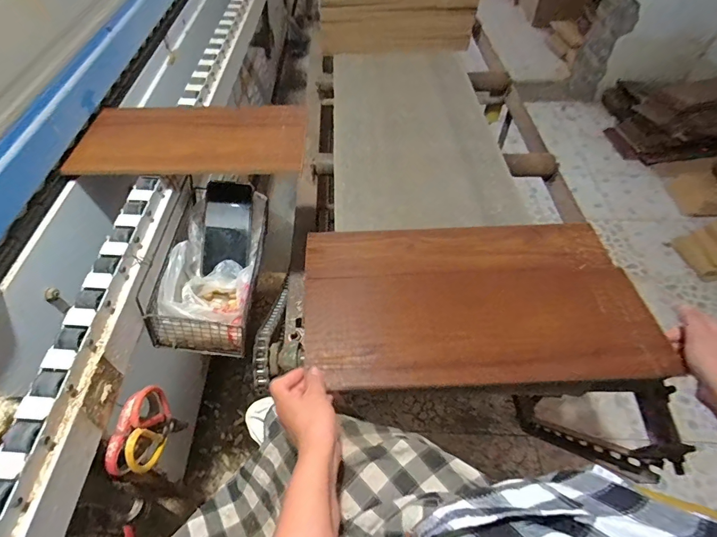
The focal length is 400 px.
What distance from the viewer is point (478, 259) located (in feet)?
2.160

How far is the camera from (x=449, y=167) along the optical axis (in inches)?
38.17

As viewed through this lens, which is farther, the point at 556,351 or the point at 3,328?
the point at 556,351

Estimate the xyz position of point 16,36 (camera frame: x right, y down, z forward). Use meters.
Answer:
(-0.483, -0.328, 0.520)

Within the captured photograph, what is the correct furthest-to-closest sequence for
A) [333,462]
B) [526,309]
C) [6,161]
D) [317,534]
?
[526,309] → [6,161] → [333,462] → [317,534]

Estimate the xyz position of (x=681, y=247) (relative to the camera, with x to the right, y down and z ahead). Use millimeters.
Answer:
(1475, -100, 2048)

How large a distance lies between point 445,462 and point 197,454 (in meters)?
0.943

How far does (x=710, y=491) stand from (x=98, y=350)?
167.2cm

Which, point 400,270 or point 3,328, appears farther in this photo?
point 400,270

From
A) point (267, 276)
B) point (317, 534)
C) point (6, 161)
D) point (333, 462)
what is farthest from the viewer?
point (267, 276)

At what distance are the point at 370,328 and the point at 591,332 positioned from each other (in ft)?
0.985

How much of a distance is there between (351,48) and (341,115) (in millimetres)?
754

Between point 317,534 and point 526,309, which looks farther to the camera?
point 526,309

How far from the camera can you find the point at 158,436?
524mm

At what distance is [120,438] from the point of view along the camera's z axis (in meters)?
0.451

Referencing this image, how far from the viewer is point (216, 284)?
0.625 meters

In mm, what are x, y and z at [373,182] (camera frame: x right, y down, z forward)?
(30, -199, 931)

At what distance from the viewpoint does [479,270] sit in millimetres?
645

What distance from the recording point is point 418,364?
54.0 cm

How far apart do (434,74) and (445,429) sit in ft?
3.630

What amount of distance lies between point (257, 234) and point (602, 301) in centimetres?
52.7

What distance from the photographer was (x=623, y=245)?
7.203ft

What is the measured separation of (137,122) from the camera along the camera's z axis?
64.0 centimetres
